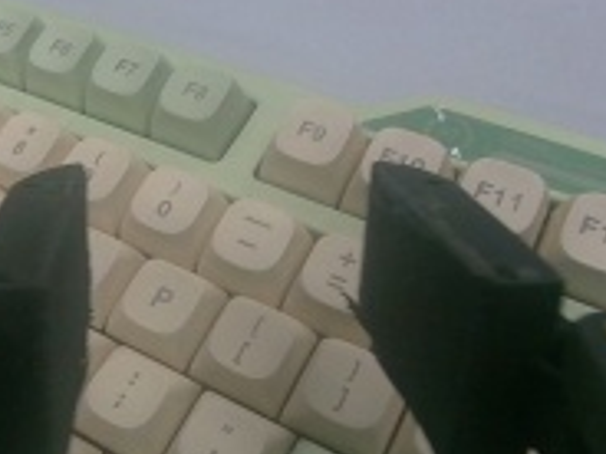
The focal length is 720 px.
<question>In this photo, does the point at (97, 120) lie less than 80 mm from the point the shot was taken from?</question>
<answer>No.</answer>
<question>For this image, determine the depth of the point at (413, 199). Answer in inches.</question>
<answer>Depth: 3.8 in.</answer>
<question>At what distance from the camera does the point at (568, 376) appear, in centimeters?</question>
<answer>I'd say 7.7 cm.</answer>
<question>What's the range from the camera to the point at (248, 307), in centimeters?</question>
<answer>12.8 cm, roughly.</answer>
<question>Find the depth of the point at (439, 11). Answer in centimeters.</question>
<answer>Depth: 23.4 cm.</answer>
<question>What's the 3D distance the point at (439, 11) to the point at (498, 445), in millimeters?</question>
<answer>Close to 178 mm.</answer>
